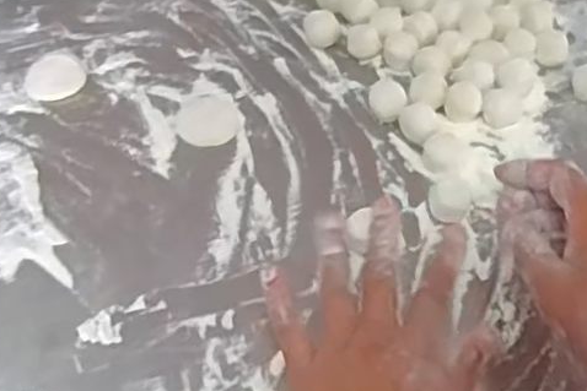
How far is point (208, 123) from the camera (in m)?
0.51
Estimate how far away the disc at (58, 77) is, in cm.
52.2
